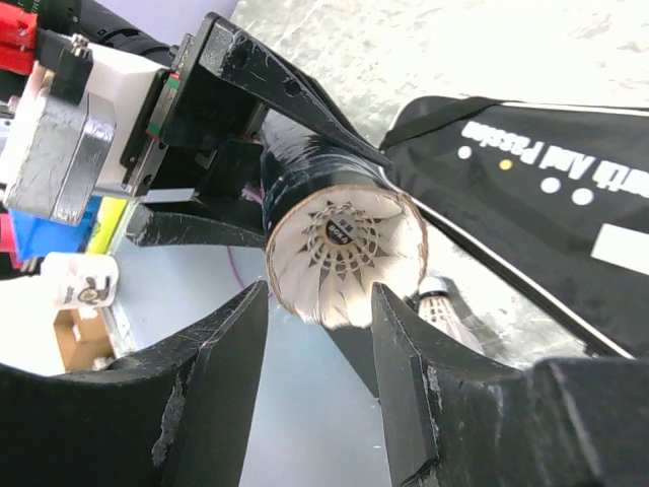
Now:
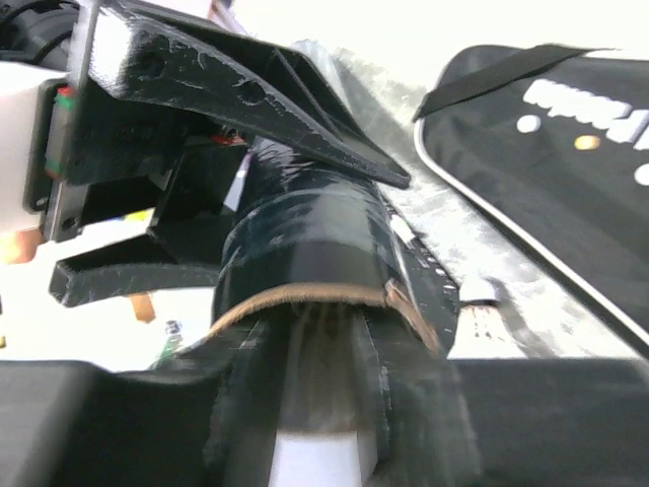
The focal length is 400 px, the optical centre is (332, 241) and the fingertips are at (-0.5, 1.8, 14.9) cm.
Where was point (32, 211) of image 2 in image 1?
[124, 166]
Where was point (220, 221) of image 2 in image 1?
[239, 203]
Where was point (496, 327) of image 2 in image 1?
[449, 313]
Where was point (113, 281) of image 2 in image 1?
[175, 227]
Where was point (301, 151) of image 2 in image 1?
[320, 134]
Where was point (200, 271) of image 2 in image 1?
[236, 229]
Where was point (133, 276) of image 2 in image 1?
[188, 226]
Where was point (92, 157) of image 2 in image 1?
[181, 125]
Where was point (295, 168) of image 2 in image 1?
[313, 147]
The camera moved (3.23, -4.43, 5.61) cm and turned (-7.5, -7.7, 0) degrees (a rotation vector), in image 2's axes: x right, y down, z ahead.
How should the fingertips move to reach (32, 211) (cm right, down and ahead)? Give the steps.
Same point in image 1: (124, 166)
Lens distortion: small
Without the rotation = (124, 166) rotated by (7.5, 7.7, 0) degrees = (183, 116)
Shift in x = 183 - 32 = 151 px
Pixels from centre = 183 - 332 = -149 px
Depth = (focal length * move right - pixels from centre * move ahead) / shift = (400 * 3.23 - (-149) * 5.61) / 151 = (1292 - (-835.89)) / 151 = 2127.89 / 151 = 14.1 cm
Right of the camera = (x - centre x) * depth / focal length = (32 - 332) * 14.1 / 400 = -10.6 cm
Down from the camera = (y - centre y) * depth / focal length = (211 - 241) * 14.1 / 400 = -1.1 cm
From the fingertips = (right, down, depth) - fingertips = (-10.6, -1.1, 14.1) - (-0.5, 1.8, 14.9) = (-10.1, -2.9, -0.8) cm
Would the fingertips close on that exact spot? no
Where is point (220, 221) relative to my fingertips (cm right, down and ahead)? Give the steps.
Same point in image 1: (239, 203)
Lens distortion: small
Without the rotation = (239, 203) rotated by (7.5, 7.7, 0) degrees = (293, 151)
Shift in x = 293 - 220 = 73 px
Pixels from centre = 293 - 332 = -39 px
Depth = (focal length * move right - pixels from centre * move ahead) / shift = (400 * 3.23 - (-39) * 5.61) / 73 = (1292 - (-218.79)) / 73 = 1510.79 / 73 = 20.7 cm
Right of the camera = (x - centre x) * depth / focal length = (220 - 332) * 20.7 / 400 = -5.8 cm
Down from the camera = (y - centre y) * depth / focal length = (221 - 241) * 20.7 / 400 = -1.0 cm
From the fingertips = (right, down, depth) - fingertips = (-5.8, -1.0, 20.7) - (-0.5, 1.8, 14.9) = (-5.3, -2.8, 5.8) cm
Would the fingertips close on that exact spot? no
